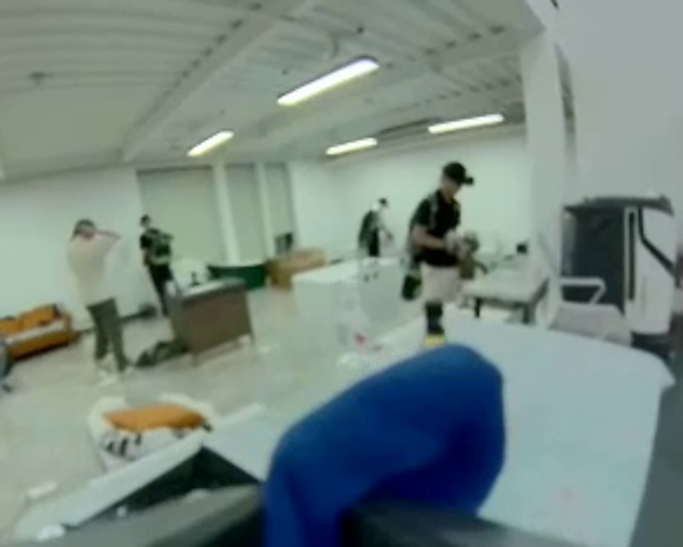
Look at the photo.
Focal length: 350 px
camera depth of point x=564, y=384:
0.60 m
depth reading for point x=207, y=31:
2.32 m
range to point x=539, y=155:
2.52 m
camera-to-point x=539, y=47 distance:
2.35 m
shallower of point x=511, y=125 and point x=571, y=73:
Point x=571, y=73
range to point x=557, y=237:
2.51 m
